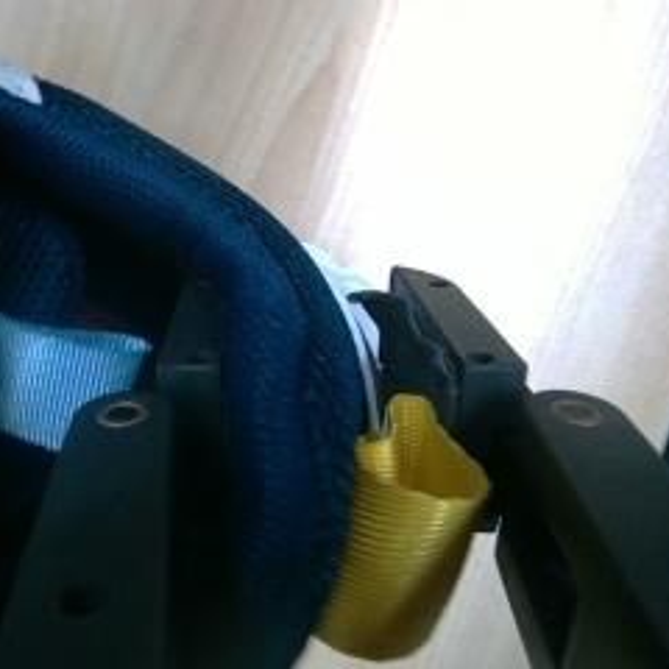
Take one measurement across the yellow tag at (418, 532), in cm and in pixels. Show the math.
True span ≈ 1.5 cm
Edge pixels: (351, 518), (465, 543)
Span in pixels = √((465 - 351)² + (543 - 518)²) = 117 px
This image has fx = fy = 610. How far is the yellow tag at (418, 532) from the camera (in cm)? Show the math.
Distance = focal length × true span / span in pixels = 610 × 1.5 / 117 = 7.8 cm
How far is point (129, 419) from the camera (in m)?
0.078
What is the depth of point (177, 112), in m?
0.157
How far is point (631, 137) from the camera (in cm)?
16.2
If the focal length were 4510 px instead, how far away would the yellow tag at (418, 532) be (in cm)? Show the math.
Distance = focal length × true span / span in pixels = 4510 × 1.5 / 117 = 57.8 cm
